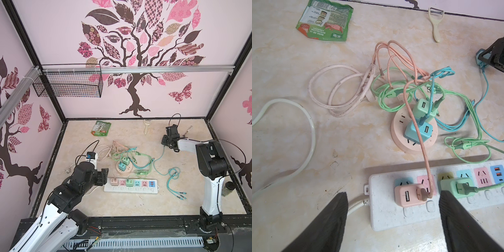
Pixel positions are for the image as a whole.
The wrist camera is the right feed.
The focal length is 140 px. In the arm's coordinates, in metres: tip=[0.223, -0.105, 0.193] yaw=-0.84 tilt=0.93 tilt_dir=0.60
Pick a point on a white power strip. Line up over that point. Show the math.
White power strip: at (384, 217)
Going straight down, the gripper lands at: (374, 196)
Offset right in the picture: about 0.019 m
Offset up in the picture: about -0.030 m
Picture right, in the arm's axes = (cos(yaw), sin(yaw)) = (cos(-0.84), sin(-0.84)) = (0.667, -0.745)
Picture up, in the arm's axes = (-sin(yaw), cos(yaw)) = (0.745, 0.667)
Move = offset right * picture right + offset up * picture up = 0.019 * (0.667, -0.745) + (-0.030) * (0.745, 0.667) = (-0.010, -0.034) m
Target = tip + move = (0.223, -0.105) + (-0.010, -0.034) = (0.213, -0.139) m
Distance to move = sqrt((-0.010)^2 + (-0.034)^2) = 0.035 m
Already lined up (within 0.02 m)? 0.035 >= 0.02, so no
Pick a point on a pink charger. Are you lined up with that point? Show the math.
Pink charger: at (407, 195)
Going straight down, the gripper lands at: (374, 196)
Offset right in the picture: about 0.044 m
Offset up in the picture: about 0.001 m
Picture right, in the arm's axes = (cos(yaw), sin(yaw)) = (cos(-0.84), sin(-0.84)) = (0.667, -0.745)
Picture up, in the arm's axes = (-sin(yaw), cos(yaw)) = (0.745, 0.667)
Move = offset right * picture right + offset up * picture up = 0.044 * (0.667, -0.745) + 0.001 * (0.745, 0.667) = (0.030, -0.032) m
Target = tip + move = (0.223, -0.105) + (0.030, -0.032) = (0.253, -0.137) m
Distance to move = sqrt(0.030^2 + (-0.032)^2) = 0.044 m
Lined up (within 0.02 m)? 0.044 >= 0.02, so no
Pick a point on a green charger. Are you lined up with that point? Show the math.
Green charger: at (454, 186)
Going straight down, the gripper lands at: (374, 196)
Offset right in the picture: about 0.122 m
Offset up in the picture: about 0.012 m
Picture right, in the arm's axes = (cos(yaw), sin(yaw)) = (cos(-0.84), sin(-0.84)) = (0.667, -0.745)
Picture up, in the arm's axes = (-sin(yaw), cos(yaw)) = (0.745, 0.667)
Move = offset right * picture right + offset up * picture up = 0.122 * (0.667, -0.745) + 0.012 * (0.745, 0.667) = (0.090, -0.083) m
Target = tip + move = (0.223, -0.105) + (0.090, -0.083) = (0.313, -0.188) m
Distance to move = sqrt(0.090^2 + (-0.083)^2) = 0.122 m
Lined up (within 0.02 m)? 0.122 >= 0.02, so no
